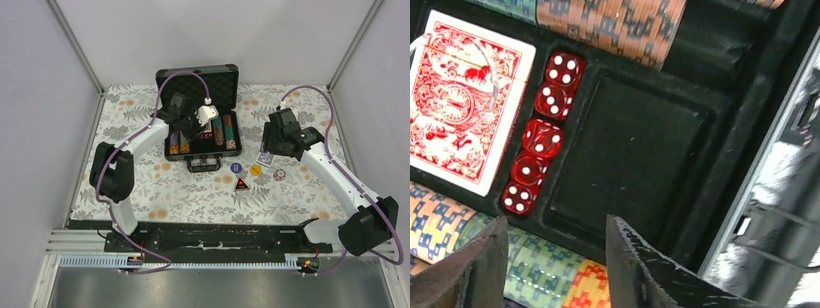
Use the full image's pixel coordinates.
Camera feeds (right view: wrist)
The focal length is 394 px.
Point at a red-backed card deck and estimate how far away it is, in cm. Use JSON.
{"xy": [463, 100], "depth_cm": 22.2}
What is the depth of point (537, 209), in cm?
23.0
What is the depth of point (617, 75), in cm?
21.3
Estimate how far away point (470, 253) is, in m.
0.11
